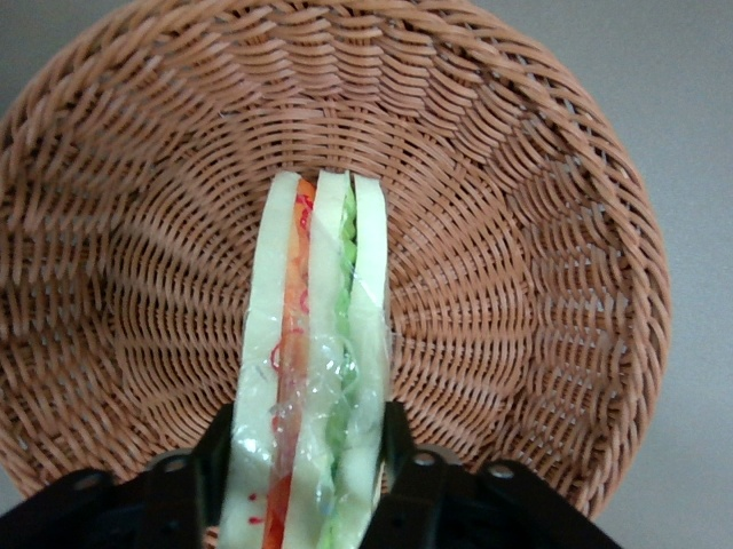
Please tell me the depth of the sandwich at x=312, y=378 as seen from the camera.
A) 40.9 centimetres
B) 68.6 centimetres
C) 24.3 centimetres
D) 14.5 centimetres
D
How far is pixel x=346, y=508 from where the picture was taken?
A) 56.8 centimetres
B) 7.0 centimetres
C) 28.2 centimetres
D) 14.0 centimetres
D
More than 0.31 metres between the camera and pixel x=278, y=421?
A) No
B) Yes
A
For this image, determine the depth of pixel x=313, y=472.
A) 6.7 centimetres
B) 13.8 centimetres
B
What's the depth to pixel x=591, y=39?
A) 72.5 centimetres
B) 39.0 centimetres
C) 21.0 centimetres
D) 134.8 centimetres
C
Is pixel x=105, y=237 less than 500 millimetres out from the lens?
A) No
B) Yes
B
